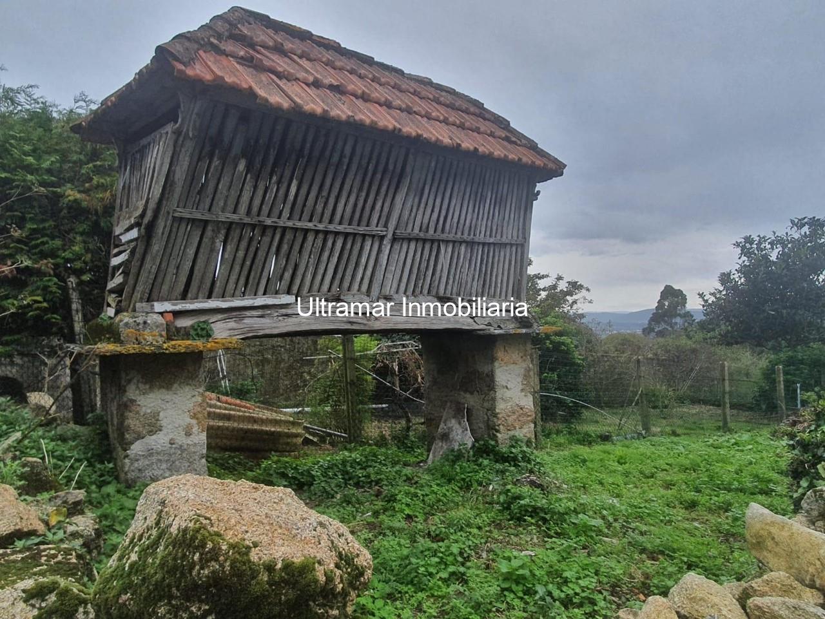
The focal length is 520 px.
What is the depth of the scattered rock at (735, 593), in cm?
295.9
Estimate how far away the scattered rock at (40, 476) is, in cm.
384.6
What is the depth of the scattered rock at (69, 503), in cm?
356.2
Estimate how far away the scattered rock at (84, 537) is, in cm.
316.6
